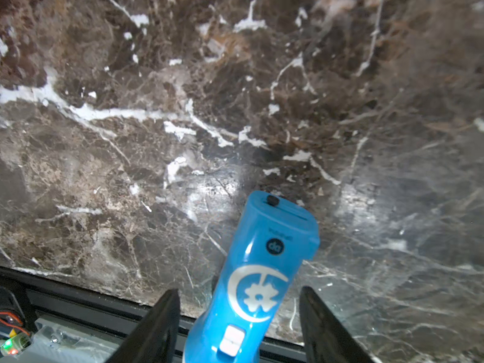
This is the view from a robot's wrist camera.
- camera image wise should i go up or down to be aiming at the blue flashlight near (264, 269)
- up
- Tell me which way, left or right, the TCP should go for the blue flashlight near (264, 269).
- right
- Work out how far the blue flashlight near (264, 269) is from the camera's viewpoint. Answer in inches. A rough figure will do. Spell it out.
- four inches
